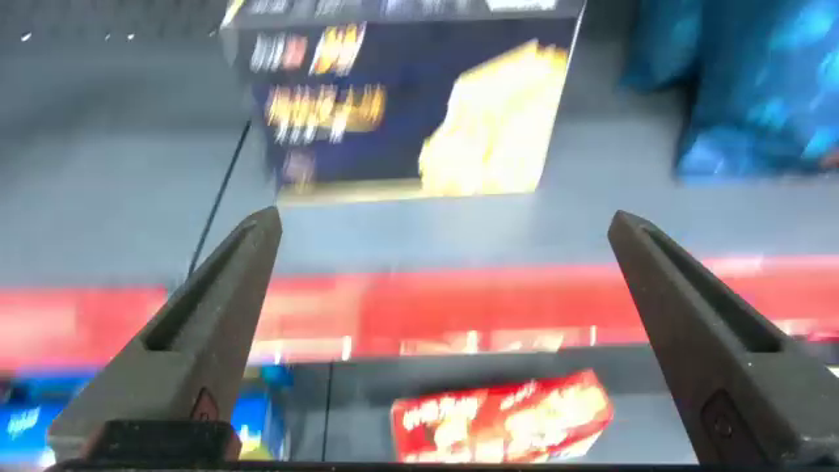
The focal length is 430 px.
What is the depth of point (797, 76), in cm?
22.7
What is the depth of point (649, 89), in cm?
33.7
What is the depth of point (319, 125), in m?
0.220
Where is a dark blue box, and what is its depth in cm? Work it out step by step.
Pixel: (408, 112)
Edge pixels: (256, 100), (560, 100)
Size in the image = 560 - 256 = 304 px
Actual size ≈ 15.2 cm
Depth = focal length × actual size / size in the image = 430 × 15.2 / 304 = 21.5 cm
